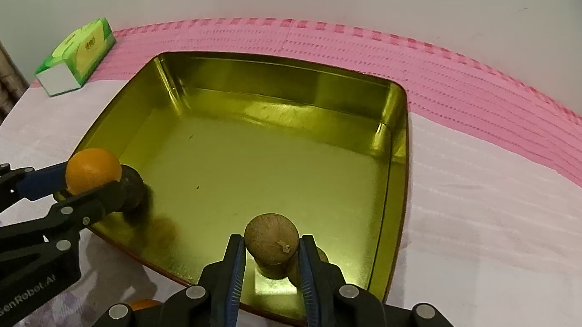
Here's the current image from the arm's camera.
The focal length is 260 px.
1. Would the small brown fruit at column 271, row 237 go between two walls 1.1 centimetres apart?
no
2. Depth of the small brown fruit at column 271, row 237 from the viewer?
11.2 centimetres
